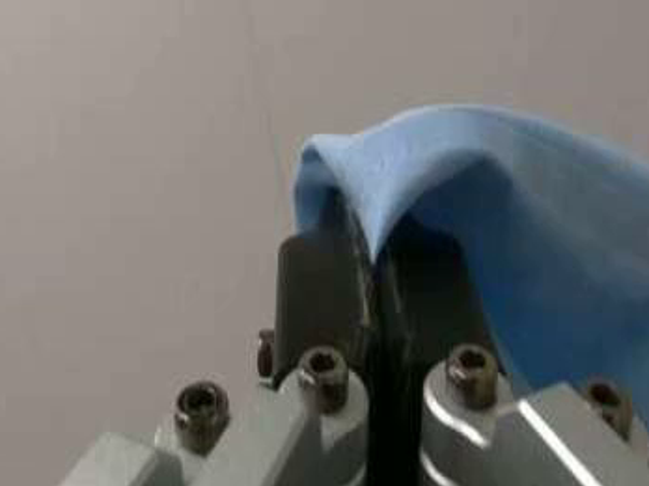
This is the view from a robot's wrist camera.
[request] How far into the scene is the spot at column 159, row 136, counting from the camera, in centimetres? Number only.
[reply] 81.2
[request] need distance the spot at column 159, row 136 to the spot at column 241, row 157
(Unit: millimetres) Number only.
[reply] 142
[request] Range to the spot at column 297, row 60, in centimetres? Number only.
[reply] 68.4
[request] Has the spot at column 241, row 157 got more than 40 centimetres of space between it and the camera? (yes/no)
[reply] Yes.
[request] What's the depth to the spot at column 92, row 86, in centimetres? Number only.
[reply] 86.5
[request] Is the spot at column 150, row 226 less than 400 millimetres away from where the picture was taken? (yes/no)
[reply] No.
